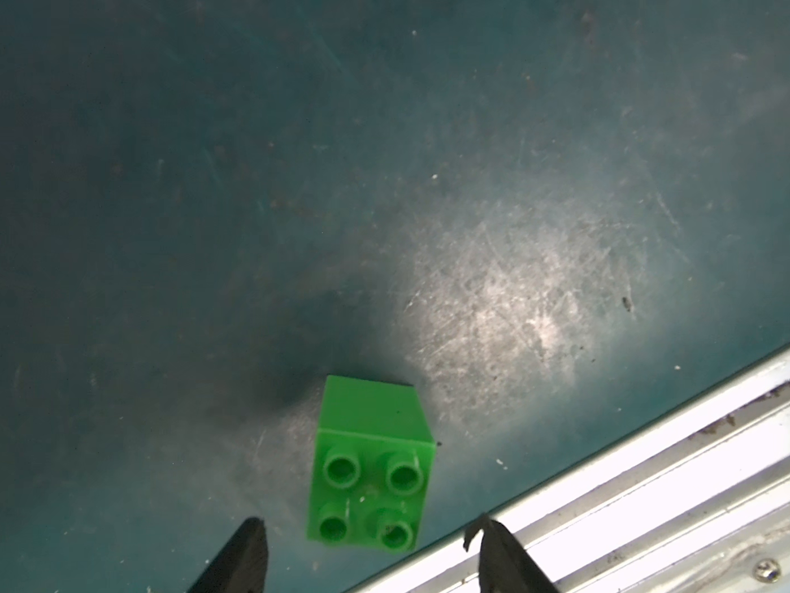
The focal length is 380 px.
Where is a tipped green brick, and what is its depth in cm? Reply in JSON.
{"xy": [371, 464], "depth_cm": 9.5}
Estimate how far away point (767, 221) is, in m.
0.124
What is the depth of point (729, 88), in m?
0.114
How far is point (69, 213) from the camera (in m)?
0.115
